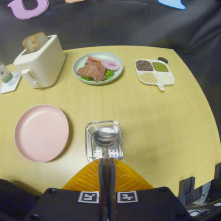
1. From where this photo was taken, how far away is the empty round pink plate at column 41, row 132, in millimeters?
Somewhere near 345 mm.
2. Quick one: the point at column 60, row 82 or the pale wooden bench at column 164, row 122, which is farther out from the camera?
That would be the point at column 60, row 82.
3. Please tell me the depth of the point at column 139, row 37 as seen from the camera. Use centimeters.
The point at column 139, row 37 sits about 57.1 cm away.
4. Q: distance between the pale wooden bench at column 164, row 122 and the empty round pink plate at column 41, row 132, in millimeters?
I get 413 mm.
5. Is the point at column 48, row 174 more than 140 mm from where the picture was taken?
Yes.
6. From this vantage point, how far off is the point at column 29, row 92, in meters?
The point at column 29, row 92 sits about 0.434 m away.
